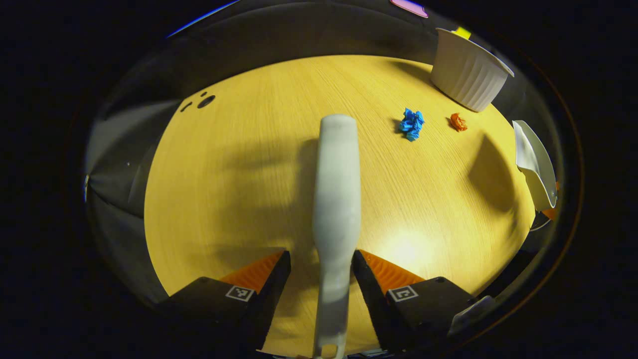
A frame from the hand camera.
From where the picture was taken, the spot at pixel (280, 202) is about 16.4 cm away.
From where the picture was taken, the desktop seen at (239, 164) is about 18.4 cm away.
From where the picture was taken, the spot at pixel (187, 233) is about 14.9 cm away.
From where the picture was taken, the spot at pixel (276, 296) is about 8.4 cm away.
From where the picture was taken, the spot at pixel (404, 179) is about 16.7 cm away.
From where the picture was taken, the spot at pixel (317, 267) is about 13.8 cm away.
